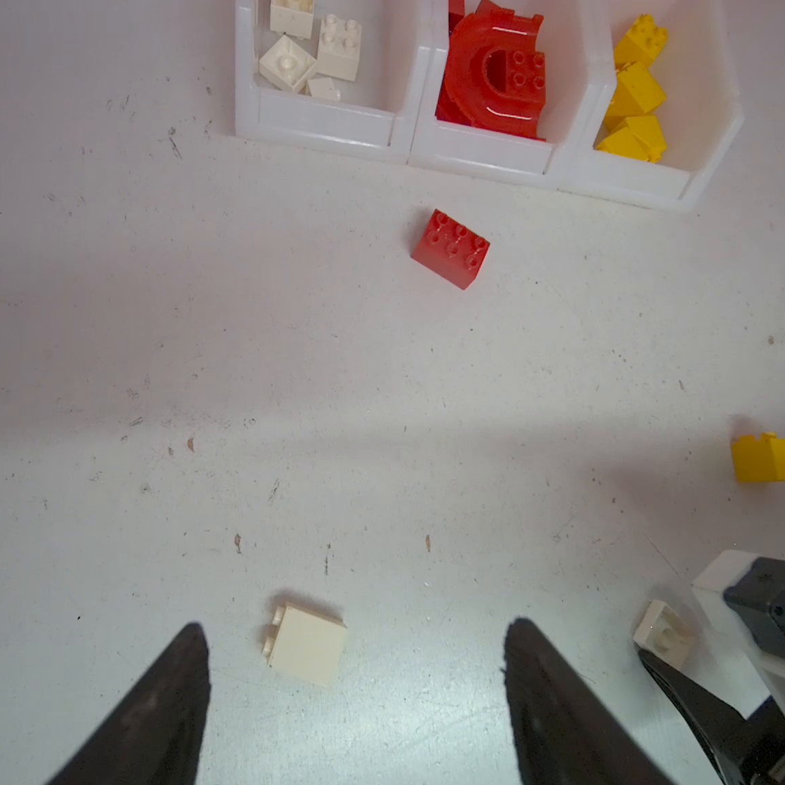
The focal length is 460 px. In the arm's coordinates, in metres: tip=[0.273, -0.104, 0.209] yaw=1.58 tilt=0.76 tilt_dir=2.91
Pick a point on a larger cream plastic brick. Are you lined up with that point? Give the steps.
Larger cream plastic brick: pixel (304, 649)
Spot straight below the gripper: (279, 570)
Gap right in the picture: about 0.015 m
Gap up in the picture: about -0.039 m
Picture right, in the arm's axes = (cos(yaw), sin(yaw)) = (cos(1.58), sin(1.58)) = (-0.009, 1.000)
Picture up, in the arm's axes = (-sin(yaw), cos(yaw)) = (-1.000, -0.009)
Move = gap right * picture right + gap up * picture up = 0.015 * (-0.009, 1.000) + (-0.039) * (-1.000, -0.009) = (0.039, 0.015) m
New position = tip + move = (0.273, -0.104) + (0.039, 0.015) = (0.312, -0.089) m
Distance to move = sqrt(0.039^2 + 0.015^2) = 0.042 m
Lined up (within 0.02 m)? 0.042 >= 0.02, so no
